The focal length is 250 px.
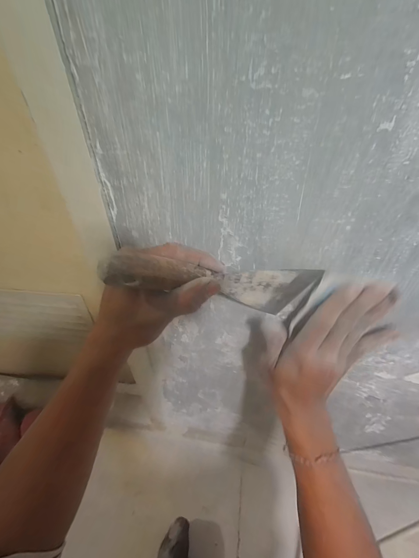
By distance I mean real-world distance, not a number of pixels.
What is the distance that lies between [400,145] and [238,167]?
0.097 m

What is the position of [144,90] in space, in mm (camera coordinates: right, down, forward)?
(-39, -115, 153)

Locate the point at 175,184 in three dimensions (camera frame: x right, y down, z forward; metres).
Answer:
(-0.025, -0.071, 0.190)

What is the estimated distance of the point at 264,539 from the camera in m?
0.498

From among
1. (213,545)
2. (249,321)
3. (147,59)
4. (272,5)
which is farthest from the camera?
(213,545)

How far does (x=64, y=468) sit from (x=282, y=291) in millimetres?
241

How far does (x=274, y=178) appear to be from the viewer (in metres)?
0.174

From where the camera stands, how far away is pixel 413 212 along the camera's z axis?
0.570ft

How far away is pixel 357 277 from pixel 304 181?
0.326ft

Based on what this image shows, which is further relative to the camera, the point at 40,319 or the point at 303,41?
the point at 40,319

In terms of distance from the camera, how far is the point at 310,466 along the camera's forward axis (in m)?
0.245

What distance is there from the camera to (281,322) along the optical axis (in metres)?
0.271

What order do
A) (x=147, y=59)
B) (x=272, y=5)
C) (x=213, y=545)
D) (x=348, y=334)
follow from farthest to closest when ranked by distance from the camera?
(x=213, y=545) > (x=348, y=334) > (x=147, y=59) > (x=272, y=5)

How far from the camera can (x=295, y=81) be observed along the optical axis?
0.454ft

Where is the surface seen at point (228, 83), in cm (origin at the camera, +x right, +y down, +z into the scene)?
(1.1, -11.2, 14.4)

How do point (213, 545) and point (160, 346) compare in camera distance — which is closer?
point (160, 346)

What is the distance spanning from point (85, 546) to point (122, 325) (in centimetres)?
59.2

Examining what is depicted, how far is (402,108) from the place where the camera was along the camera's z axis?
13.8 cm

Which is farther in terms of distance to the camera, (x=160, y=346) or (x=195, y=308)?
(x=160, y=346)

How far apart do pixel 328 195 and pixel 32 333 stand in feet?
2.219

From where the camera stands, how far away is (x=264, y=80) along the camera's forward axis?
0.140m

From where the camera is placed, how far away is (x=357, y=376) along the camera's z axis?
0.318 m

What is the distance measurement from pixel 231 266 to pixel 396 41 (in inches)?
6.60
